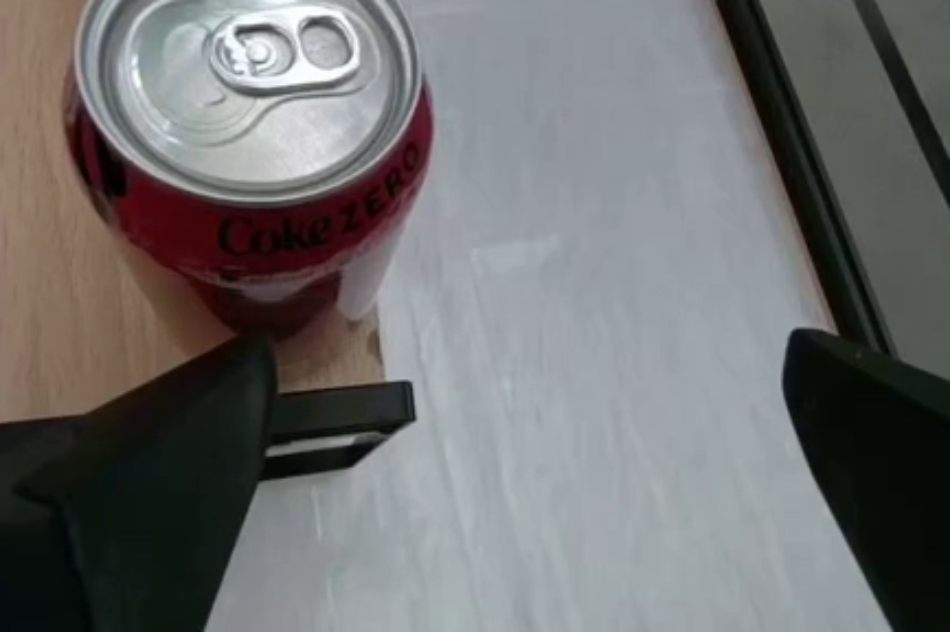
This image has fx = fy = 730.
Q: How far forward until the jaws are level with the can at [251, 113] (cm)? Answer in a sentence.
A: The fingertips would come level with the can at [251, 113] after a forward move of 1.9 cm.
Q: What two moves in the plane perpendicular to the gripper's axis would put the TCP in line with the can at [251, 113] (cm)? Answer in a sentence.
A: The in-plane displacement from the gripper axis to the can at [251, 113] amounts to 4.5 cm left and 3.7 cm up.
